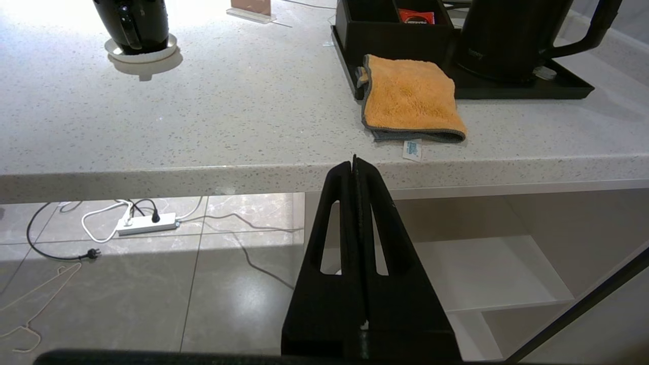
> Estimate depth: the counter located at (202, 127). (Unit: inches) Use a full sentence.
Looking through the camera, the counter located at (202, 127) is about 14.3 inches away.
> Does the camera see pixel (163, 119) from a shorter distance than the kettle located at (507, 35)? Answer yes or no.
Yes
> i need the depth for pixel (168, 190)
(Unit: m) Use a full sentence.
The estimated depth of pixel (168, 190) from the camera is 0.335 meters.
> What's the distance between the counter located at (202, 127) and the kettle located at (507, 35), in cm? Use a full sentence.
The direct distance between the counter located at (202, 127) and the kettle located at (507, 35) works out to 42.4 centimeters.
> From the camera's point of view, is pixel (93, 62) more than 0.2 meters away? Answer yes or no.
Yes
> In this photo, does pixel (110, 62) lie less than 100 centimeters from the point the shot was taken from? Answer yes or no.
Yes
